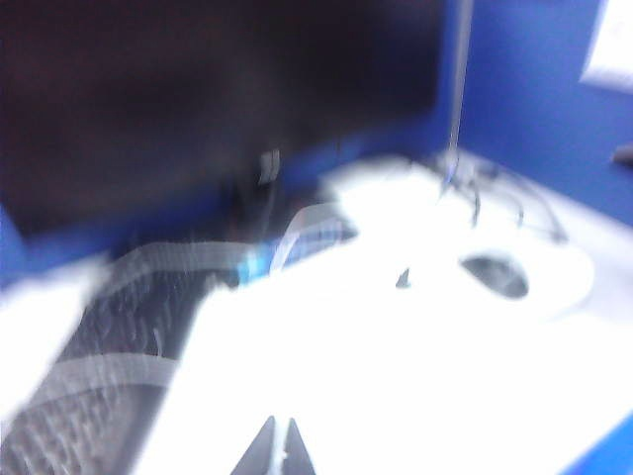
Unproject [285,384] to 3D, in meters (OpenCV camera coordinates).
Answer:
(-0.043, 0.159, 0.490)

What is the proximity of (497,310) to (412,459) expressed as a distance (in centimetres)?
20.6

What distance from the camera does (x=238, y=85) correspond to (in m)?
0.541

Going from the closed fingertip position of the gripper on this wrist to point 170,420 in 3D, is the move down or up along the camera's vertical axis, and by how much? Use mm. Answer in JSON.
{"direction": "down", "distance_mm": 149}

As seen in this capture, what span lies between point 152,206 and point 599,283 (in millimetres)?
628

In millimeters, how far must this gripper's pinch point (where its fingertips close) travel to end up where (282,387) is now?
412

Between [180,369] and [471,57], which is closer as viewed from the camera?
[180,369]

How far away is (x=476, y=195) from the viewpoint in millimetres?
845

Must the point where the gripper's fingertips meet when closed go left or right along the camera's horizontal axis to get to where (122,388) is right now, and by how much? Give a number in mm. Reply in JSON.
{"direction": "left", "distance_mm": 200}

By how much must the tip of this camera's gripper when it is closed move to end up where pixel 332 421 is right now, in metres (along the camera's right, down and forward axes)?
(0.017, 0.145, 0.358)

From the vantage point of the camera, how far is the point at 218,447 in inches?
17.19

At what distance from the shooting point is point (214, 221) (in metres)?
0.734

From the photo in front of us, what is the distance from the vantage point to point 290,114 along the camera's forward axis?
59.9 centimetres

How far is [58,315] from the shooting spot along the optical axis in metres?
0.599

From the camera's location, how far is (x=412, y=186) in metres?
0.800

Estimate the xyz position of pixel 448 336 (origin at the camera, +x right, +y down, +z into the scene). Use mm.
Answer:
(145, 115, 528)

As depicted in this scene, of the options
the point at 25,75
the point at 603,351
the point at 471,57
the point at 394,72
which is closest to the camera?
the point at 25,75

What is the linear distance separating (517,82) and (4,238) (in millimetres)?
870

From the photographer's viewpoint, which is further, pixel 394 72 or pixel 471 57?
pixel 471 57

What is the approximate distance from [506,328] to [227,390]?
1.084ft

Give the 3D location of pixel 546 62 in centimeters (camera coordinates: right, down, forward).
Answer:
(37.5, -29.8, 76.5)

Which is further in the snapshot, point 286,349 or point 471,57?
point 471,57

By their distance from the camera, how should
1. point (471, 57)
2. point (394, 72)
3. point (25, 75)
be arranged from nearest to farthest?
point (25, 75) → point (394, 72) → point (471, 57)

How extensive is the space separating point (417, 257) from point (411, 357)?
0.177 metres

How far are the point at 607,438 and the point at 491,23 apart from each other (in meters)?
0.714

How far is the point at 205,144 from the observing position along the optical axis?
22.05 inches

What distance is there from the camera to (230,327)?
0.562m
